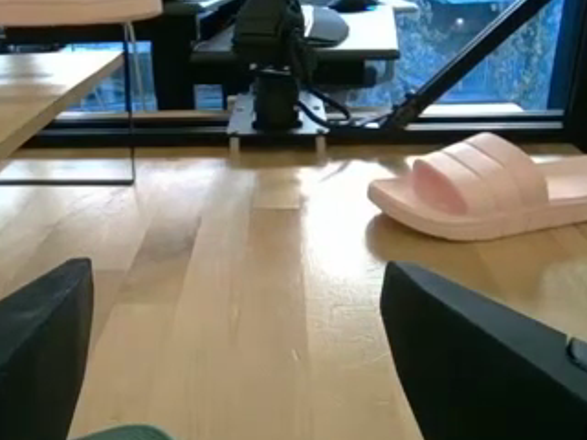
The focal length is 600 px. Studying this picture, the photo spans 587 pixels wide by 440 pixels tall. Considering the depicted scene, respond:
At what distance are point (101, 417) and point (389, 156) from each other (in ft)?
1.64

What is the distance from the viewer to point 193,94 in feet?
3.60

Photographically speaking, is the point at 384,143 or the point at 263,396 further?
the point at 384,143

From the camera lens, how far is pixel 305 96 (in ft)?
2.75

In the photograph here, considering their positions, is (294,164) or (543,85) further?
(543,85)

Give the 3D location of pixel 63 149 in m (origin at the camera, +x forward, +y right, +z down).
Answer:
(0.749, -0.306, -0.094)

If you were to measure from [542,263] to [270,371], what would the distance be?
0.838 feet

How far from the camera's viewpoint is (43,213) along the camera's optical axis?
56.8cm

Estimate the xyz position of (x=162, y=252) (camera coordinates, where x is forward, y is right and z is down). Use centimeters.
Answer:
(50.5, -11.4, 2.8)

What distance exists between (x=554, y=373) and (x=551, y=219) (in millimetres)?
529

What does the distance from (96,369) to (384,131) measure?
511 mm

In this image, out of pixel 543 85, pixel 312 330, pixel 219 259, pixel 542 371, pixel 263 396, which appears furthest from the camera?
pixel 543 85

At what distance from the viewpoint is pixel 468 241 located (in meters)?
0.54

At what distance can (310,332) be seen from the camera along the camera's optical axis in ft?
1.34

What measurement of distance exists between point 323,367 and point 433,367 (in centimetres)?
29.2

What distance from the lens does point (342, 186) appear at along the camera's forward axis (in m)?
0.65

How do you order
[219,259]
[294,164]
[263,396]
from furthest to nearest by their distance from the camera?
[294,164] > [219,259] > [263,396]

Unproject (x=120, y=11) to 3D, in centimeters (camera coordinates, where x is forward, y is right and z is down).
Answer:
(46.9, -14.4, -17.3)

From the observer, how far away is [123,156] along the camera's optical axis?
2.385 feet

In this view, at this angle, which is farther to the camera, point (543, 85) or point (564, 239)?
point (543, 85)

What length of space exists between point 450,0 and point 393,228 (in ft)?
7.13

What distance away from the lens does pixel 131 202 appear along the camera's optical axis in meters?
0.60

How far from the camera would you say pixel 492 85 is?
2.844 feet
